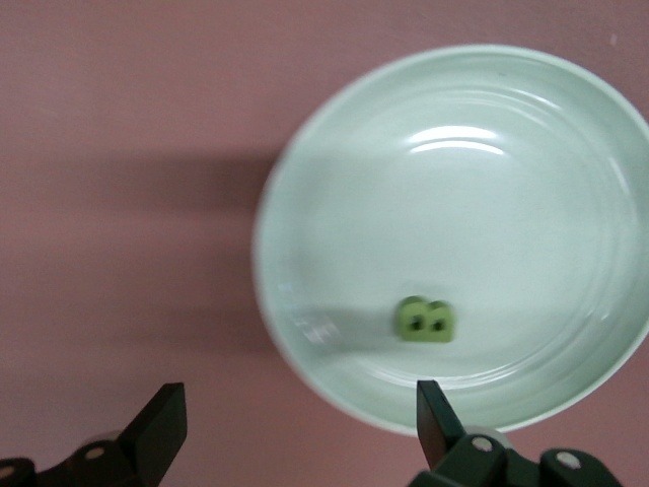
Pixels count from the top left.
What's the spacing between the jaw tips and the mint green plate at x=472, y=178? Answer: About 132 millimeters.
